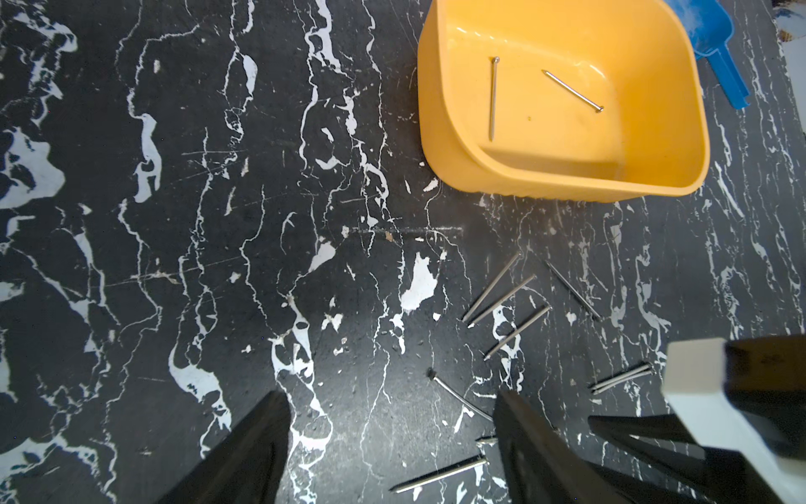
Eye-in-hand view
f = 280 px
[request] The yellow storage box at (458, 166) sideways from the fingers: how far? Use centimetres.
[reply] 4.1 cm to the right.
[request] Looking at this photo, what's the depth of the yellow storage box at (458, 166)? Use centimetres.
[reply] 18.1 cm.
[request] Up or down, going by the wrist camera, to point the end effector at the yellow storage box at (458, 166)?
[reply] Up.
